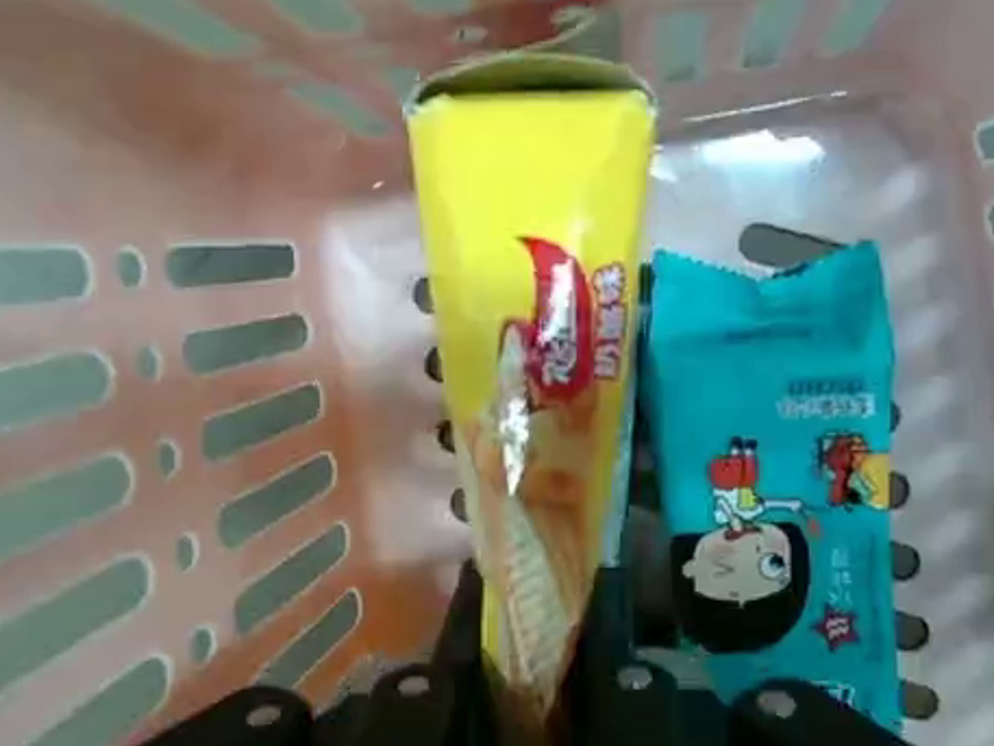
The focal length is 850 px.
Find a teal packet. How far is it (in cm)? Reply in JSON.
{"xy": [764, 373], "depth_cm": 17.6}
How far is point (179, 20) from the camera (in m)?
0.11
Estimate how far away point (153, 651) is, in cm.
13.5
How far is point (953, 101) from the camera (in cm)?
17.8
